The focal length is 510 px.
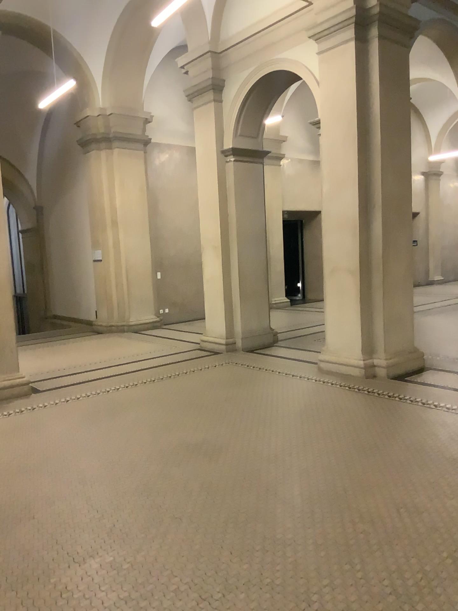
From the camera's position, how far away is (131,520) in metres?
3.03

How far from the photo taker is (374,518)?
2.90m

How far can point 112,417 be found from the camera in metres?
4.89

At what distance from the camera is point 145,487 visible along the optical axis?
3449 mm

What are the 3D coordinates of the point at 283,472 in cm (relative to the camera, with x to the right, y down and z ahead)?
(39, 122, 355)

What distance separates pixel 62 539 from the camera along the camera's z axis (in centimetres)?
287

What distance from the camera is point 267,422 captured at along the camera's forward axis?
4.57m

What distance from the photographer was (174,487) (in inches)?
135

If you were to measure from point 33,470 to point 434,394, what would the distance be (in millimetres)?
3709

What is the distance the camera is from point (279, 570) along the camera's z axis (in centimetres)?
249

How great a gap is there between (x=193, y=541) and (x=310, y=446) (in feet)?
4.87

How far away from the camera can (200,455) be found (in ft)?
12.9

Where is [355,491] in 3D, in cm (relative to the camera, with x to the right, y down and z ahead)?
(81, 122, 321)

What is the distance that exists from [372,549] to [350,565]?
0.61ft

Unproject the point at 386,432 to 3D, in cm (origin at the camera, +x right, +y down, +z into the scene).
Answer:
(131, 110, 420)
